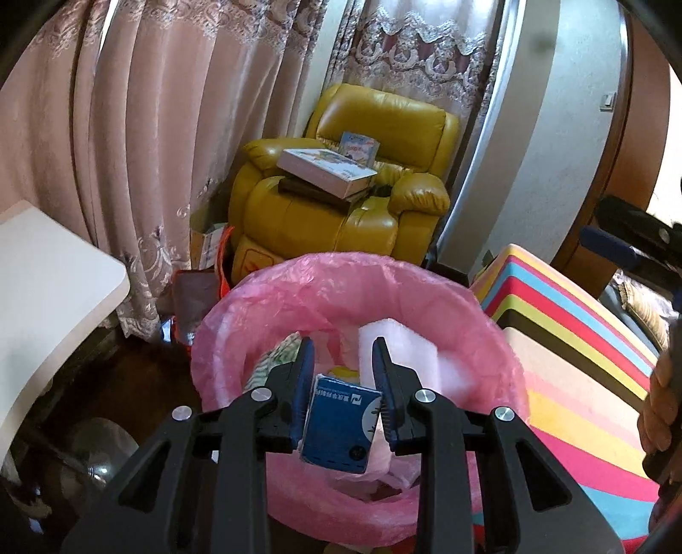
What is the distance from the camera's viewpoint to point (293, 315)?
0.23 meters

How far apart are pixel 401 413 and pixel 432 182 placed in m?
1.09

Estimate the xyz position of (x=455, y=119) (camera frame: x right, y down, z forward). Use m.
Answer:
(0.647, -0.953, 1.223)

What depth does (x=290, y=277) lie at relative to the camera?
222 millimetres

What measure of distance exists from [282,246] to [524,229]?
1063 mm

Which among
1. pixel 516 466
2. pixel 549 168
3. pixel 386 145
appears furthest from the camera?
pixel 386 145

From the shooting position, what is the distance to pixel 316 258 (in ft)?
0.79

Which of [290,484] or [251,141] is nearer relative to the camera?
[290,484]

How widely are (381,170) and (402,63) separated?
2.775 ft

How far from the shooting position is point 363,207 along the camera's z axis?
3.254 feet

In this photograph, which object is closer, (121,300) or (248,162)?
(121,300)

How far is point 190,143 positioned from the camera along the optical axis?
70.8cm

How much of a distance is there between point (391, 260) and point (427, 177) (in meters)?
0.93

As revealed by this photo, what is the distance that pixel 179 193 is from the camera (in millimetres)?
778

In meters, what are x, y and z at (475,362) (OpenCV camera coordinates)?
(0.123, 0.076, 0.217)

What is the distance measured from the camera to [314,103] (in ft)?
4.41

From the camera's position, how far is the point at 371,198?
3.581ft

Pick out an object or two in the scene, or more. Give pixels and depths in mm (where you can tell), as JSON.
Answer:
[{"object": "white tabletop", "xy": [51, 277]}, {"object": "striped cushion", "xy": [575, 341]}, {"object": "slim carton", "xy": [341, 426], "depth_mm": 85}, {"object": "yellow armchair", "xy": [341, 213], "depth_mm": 910}, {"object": "pink-lined trash bin", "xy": [341, 277], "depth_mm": 251}]
